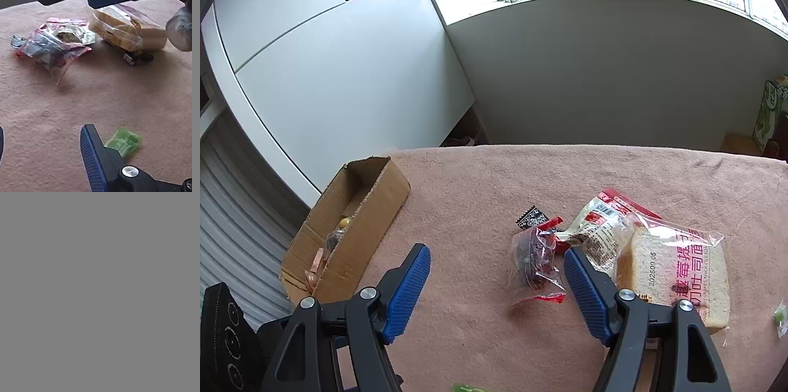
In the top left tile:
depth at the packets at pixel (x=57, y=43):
23.8 centimeters
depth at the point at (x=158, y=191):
7.6 centimeters
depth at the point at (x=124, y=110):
22.8 centimeters
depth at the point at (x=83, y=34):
31.0 centimeters
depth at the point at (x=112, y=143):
19.3 centimeters
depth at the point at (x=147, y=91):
25.4 centimeters
